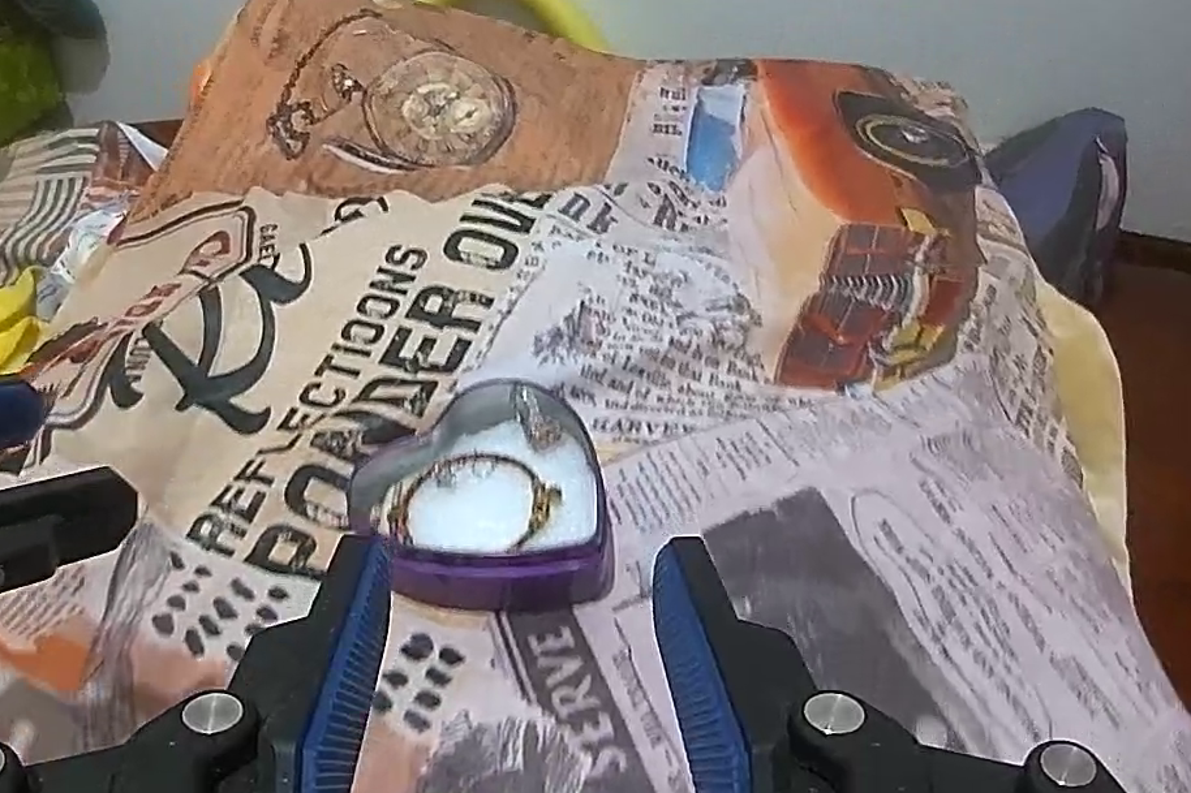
Query: The heart-shaped purple tin at (504, 427) width in mm?
Result: 98
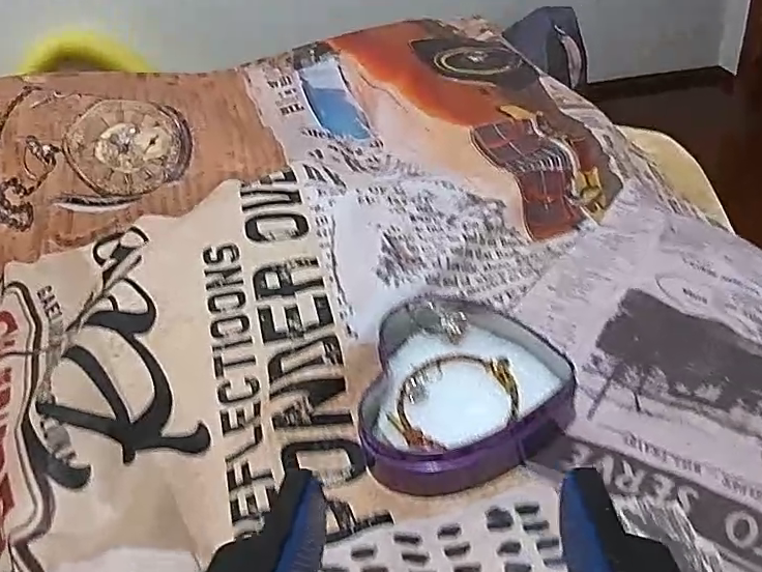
Query: The purple heart box at (405, 469) width in mm?
Result: 92
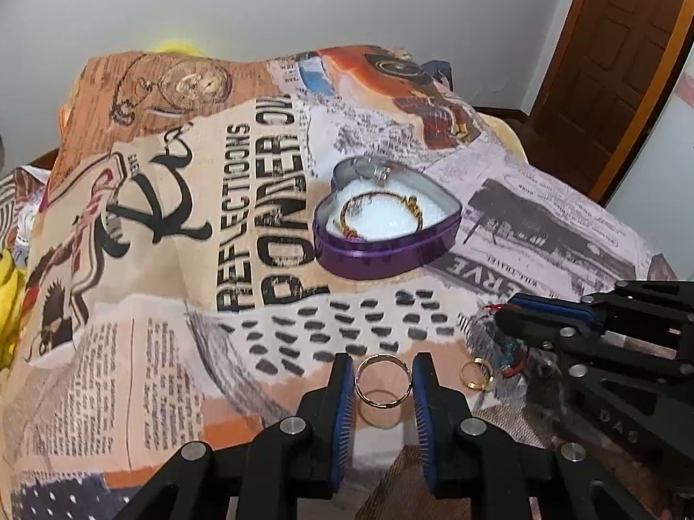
Query: The heart-shaped purple tin jewelry box at (352, 258) width in mm?
Result: 91
